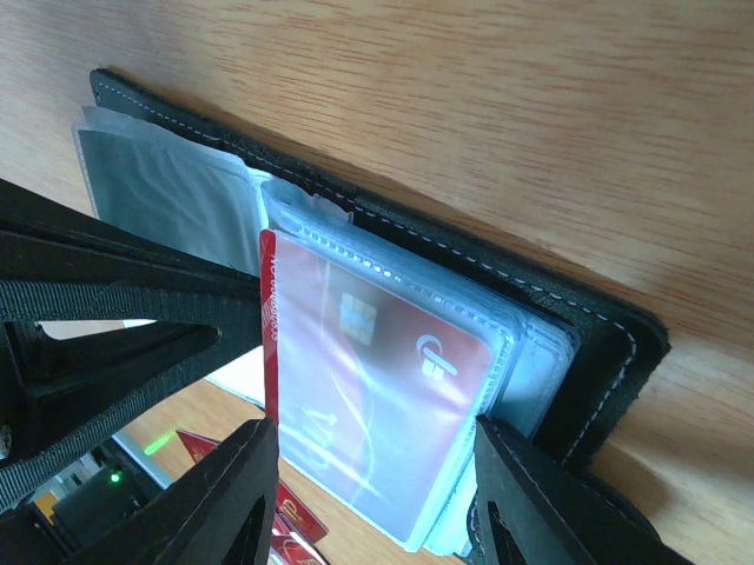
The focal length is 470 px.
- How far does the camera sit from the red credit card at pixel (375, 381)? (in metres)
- 0.102 metres.
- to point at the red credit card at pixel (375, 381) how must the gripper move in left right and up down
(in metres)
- Left 0.000 metres / up 0.007 metres.
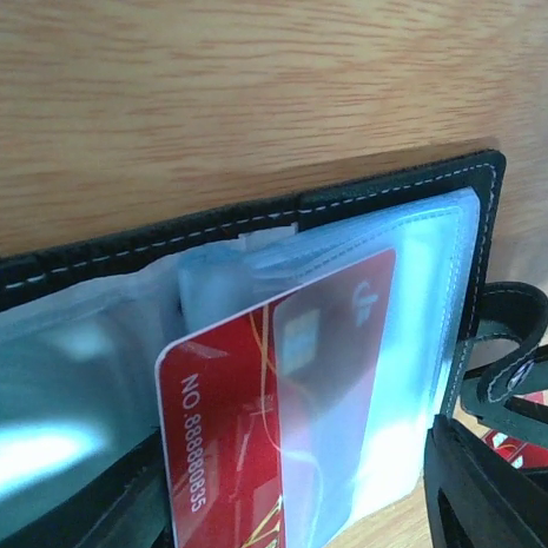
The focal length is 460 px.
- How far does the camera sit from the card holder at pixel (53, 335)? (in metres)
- 0.071 metres.
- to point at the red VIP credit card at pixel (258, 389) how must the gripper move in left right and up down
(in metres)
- Left 0.010 metres / up 0.019 metres.
